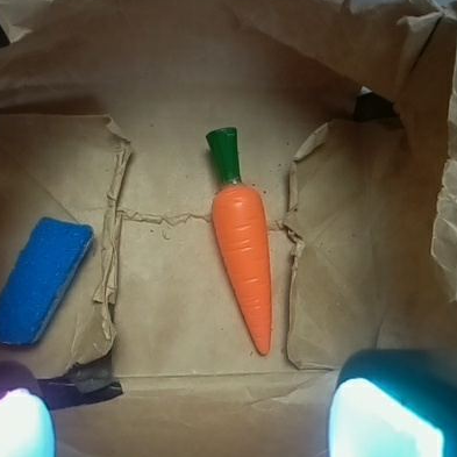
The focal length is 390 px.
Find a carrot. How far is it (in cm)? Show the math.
Pixel: (243, 261)
Edges: (223, 127), (261, 353)
Size in the image = √((261 − 223)² + (353 − 127)²) = 229 px
Real size ≈ 12.7 cm
Distance from the camera = focal length × real size ÷ size in the image = 390 × 12.7 ÷ 229 = 21.6 cm
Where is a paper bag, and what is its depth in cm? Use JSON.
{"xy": [173, 318], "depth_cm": 22.0}
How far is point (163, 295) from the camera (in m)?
0.22
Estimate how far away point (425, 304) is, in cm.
19.2
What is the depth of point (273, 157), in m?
0.23
